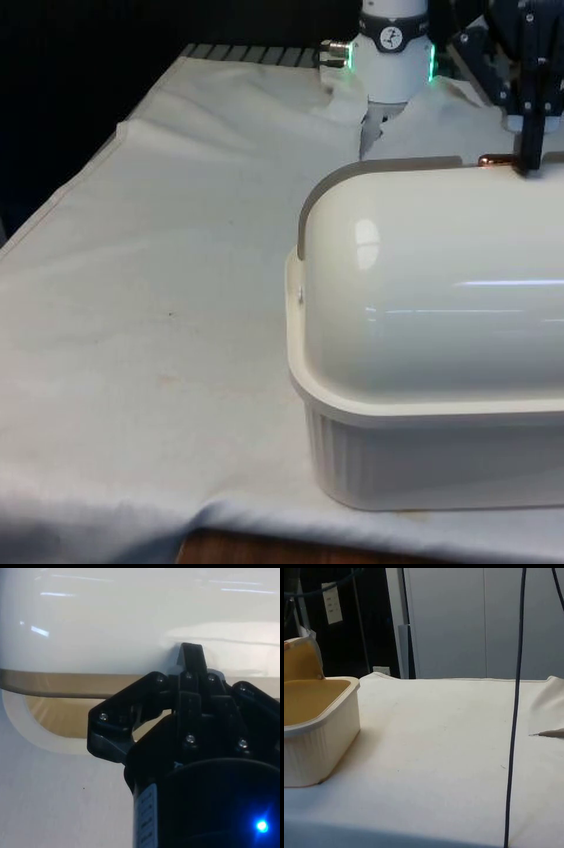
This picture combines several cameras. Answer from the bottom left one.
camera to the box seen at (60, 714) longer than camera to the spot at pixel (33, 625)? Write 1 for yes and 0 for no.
1
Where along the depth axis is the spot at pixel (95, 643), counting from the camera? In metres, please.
0.255 metres
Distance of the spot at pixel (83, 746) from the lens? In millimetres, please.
407 millimetres
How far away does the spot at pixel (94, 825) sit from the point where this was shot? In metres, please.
0.606 metres
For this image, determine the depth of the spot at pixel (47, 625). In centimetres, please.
24.6 centimetres
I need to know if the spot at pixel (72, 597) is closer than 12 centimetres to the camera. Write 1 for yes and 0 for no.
0
